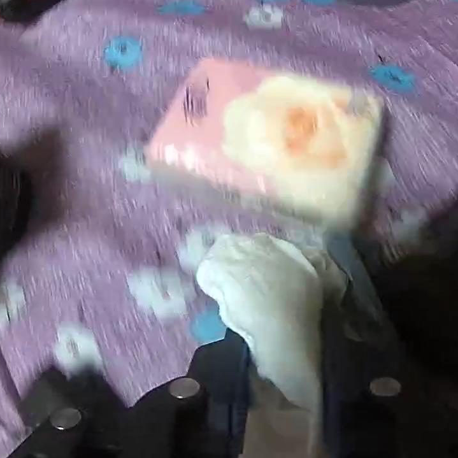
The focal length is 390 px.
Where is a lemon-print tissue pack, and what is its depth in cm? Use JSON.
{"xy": [291, 144], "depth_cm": 12.9}
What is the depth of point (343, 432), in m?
0.069
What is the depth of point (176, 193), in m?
0.147
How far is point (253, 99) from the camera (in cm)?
13.6
